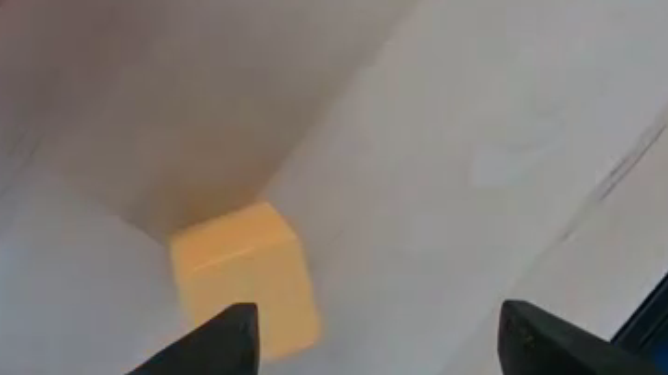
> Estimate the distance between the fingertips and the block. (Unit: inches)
1.6in.
